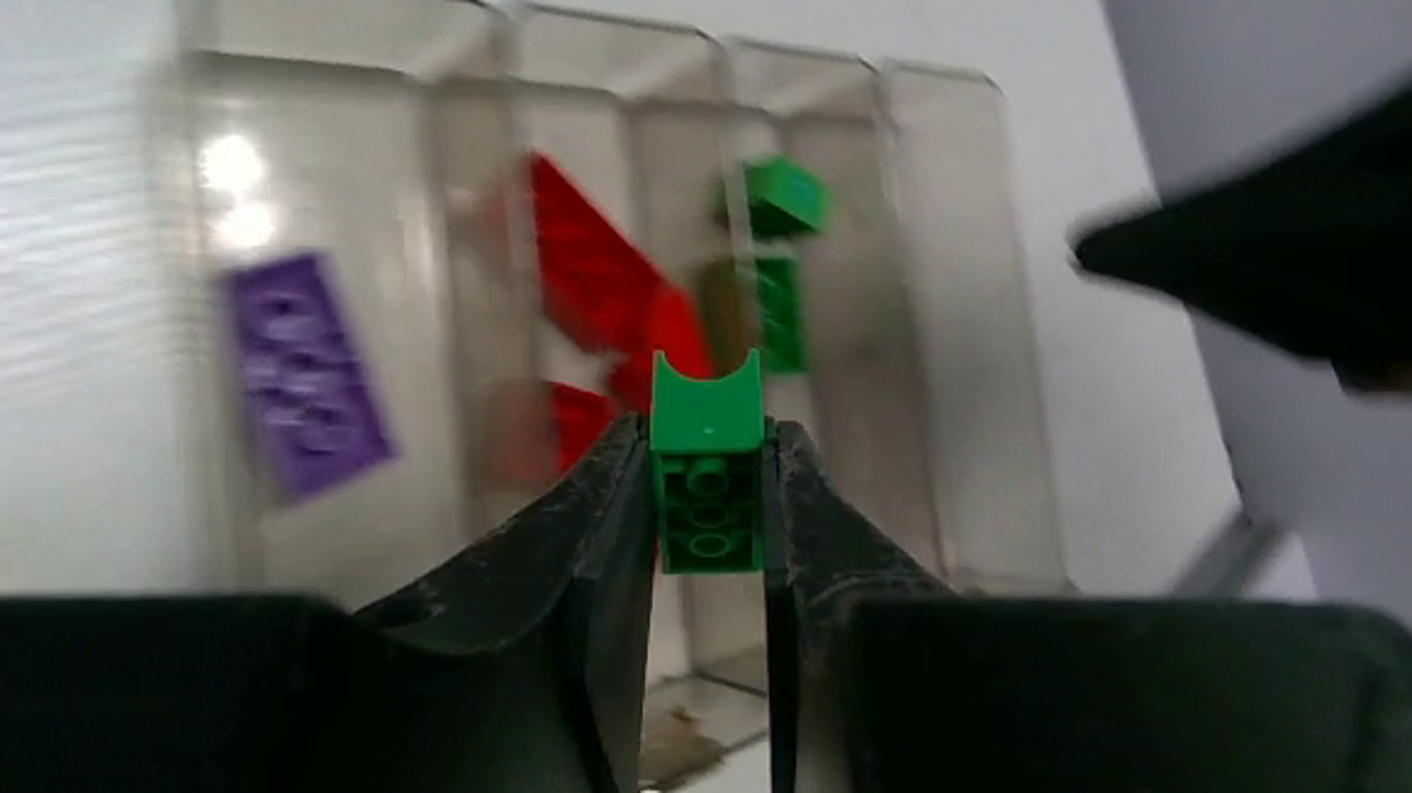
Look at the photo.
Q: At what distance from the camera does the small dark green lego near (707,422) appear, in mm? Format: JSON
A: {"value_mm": 130}
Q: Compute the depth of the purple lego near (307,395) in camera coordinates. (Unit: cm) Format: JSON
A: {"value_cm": 26.0}
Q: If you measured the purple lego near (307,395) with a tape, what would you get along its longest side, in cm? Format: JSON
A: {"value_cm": 6.2}
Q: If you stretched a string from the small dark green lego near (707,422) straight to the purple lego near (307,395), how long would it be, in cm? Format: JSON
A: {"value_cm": 17.3}
